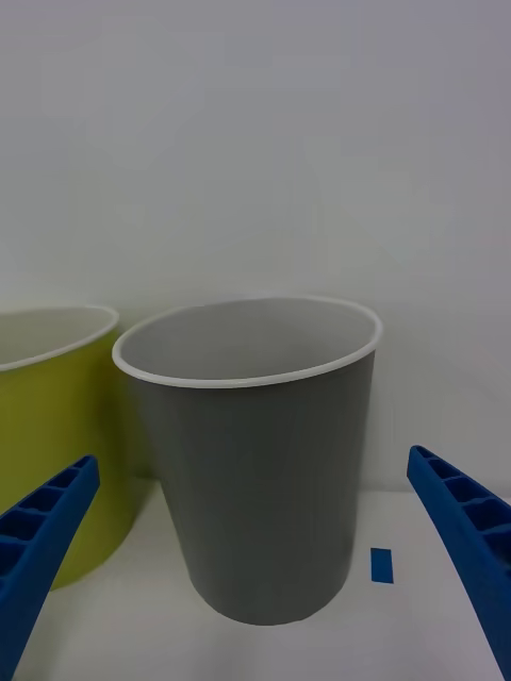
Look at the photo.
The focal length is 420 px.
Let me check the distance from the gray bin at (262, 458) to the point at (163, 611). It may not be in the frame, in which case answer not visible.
7.8 inches
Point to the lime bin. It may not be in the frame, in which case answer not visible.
(64, 425)
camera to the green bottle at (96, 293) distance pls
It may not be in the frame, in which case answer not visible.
not visible
